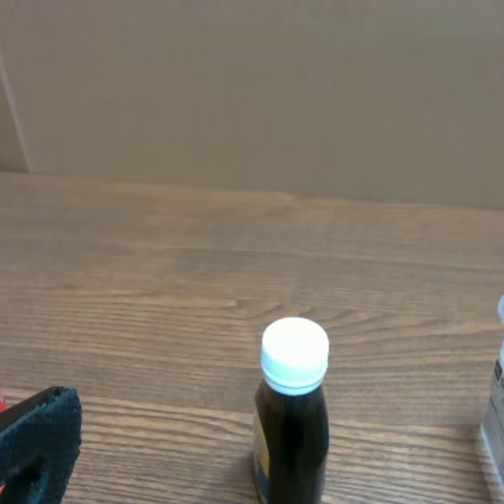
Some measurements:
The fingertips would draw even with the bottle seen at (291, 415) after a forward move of 3 in.
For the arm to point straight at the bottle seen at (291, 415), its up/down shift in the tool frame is 3 in down.
